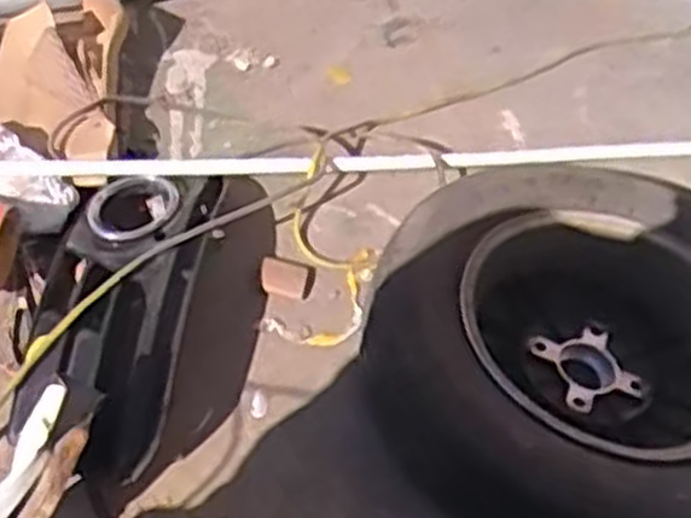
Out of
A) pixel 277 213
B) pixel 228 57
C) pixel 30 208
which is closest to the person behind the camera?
pixel 30 208

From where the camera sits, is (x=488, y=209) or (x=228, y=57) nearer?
(x=488, y=209)

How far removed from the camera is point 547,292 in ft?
4.002

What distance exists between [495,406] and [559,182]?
1.199 ft

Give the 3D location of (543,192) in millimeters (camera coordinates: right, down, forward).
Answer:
(229, -77, 1221)

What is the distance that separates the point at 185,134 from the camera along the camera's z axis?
1355 mm

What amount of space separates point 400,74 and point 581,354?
22.43 inches

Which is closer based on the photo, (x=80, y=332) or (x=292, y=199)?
(x=80, y=332)

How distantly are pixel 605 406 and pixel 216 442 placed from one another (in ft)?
1.487

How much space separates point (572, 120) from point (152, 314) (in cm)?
82.3

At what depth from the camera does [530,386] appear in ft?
3.815

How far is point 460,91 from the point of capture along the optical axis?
1561 mm

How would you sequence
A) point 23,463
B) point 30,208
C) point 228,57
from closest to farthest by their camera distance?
point 23,463
point 30,208
point 228,57

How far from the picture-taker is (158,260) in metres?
1.090

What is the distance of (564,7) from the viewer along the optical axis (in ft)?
5.870

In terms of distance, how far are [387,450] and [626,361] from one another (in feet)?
1.162

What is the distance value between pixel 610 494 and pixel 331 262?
443mm

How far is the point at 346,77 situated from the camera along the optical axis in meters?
1.510

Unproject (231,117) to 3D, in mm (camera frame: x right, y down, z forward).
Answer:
(-173, -210, 1417)

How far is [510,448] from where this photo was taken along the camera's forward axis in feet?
3.290

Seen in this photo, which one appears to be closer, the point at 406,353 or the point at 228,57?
the point at 406,353

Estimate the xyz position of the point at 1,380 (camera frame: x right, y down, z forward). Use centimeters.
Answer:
(-39.0, 13.7, 101.3)

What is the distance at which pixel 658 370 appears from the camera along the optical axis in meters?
1.199
